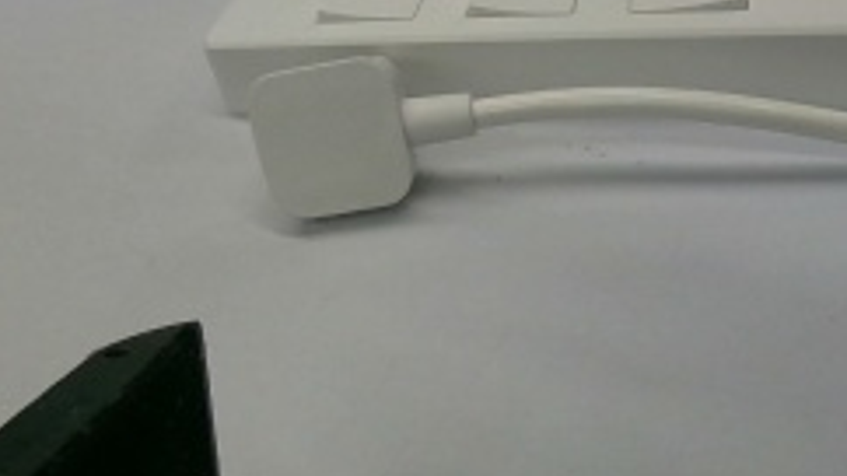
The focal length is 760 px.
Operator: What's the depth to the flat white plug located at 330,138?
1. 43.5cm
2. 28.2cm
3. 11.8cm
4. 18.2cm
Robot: 4. 18.2cm
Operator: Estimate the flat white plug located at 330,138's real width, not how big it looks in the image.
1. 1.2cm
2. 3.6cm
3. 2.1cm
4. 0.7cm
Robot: 2. 3.6cm
